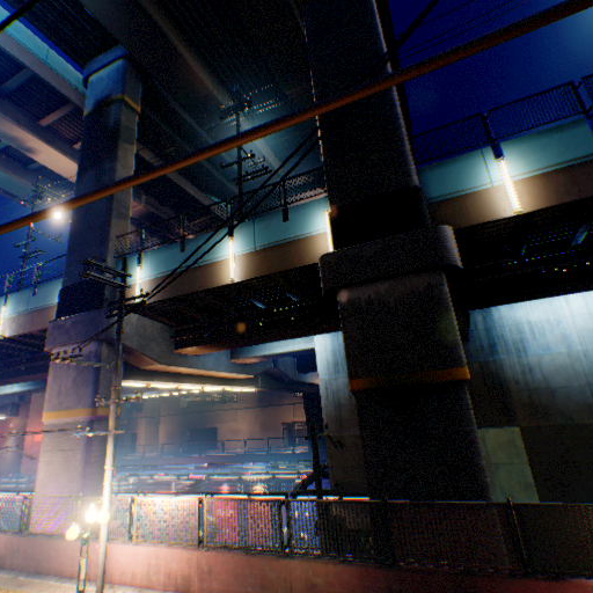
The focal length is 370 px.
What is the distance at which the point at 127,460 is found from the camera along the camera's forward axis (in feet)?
131

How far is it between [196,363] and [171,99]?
17188mm

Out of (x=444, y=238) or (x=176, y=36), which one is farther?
(x=176, y=36)

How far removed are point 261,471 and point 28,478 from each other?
19.1 meters

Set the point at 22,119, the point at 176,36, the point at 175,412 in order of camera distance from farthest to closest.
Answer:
1. the point at 175,412
2. the point at 22,119
3. the point at 176,36

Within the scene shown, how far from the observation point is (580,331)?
17.4 metres

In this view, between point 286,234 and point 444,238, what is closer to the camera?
point 444,238

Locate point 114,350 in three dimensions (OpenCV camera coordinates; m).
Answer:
(-8.20, 2.36, 16.36)

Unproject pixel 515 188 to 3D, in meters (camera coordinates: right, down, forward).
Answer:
(6.65, -3.34, 11.46)

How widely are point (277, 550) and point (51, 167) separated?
29773 millimetres

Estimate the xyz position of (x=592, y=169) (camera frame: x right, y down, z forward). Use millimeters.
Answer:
(8403, -3656, 10796)

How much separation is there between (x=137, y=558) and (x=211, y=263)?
33.0 ft

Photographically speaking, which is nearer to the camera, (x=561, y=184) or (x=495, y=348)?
(x=561, y=184)

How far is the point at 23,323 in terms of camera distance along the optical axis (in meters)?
19.4

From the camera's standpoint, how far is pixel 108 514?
1011cm

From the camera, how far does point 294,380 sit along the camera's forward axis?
33240 millimetres

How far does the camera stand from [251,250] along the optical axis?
1472cm

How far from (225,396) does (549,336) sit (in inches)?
2053

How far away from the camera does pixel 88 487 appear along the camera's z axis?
14.4 meters

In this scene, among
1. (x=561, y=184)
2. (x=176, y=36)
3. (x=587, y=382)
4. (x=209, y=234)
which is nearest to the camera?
(x=561, y=184)

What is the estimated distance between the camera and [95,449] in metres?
14.9

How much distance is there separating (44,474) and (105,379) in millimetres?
4412

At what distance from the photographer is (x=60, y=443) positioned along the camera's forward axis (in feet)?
50.2
